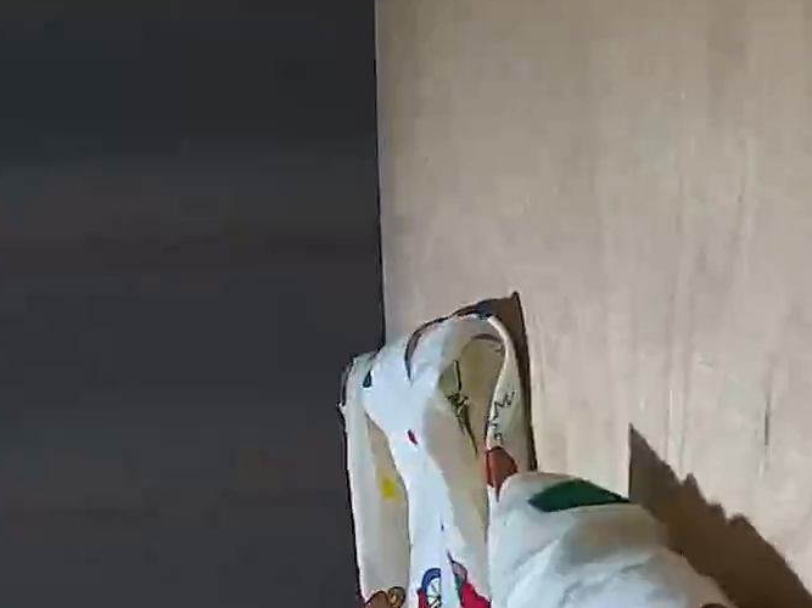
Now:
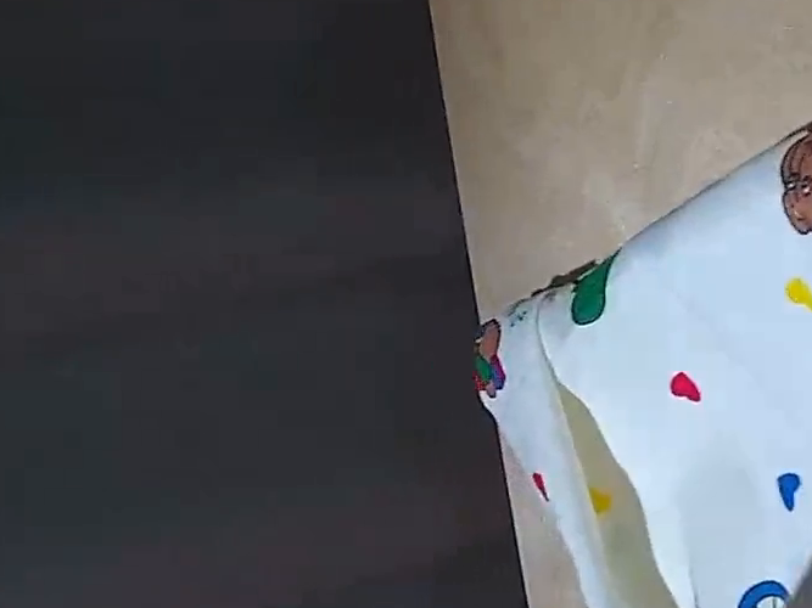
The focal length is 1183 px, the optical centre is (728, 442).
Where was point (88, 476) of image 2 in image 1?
[238, 351]
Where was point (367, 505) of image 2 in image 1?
hidden
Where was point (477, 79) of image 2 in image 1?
[387, 196]
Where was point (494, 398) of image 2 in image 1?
[340, 411]
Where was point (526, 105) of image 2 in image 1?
[398, 225]
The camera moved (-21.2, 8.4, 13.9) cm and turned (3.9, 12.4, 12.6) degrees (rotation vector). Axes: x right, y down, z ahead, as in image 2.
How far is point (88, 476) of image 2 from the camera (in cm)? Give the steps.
Same point in image 1: (238, 351)
Lens distortion: too large to triangulate
Depth by eye ≈ 77.6 cm
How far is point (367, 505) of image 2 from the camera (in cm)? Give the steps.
Same point in image 1: hidden, so can't triangulate
Depth by eye ≈ 91.0 cm
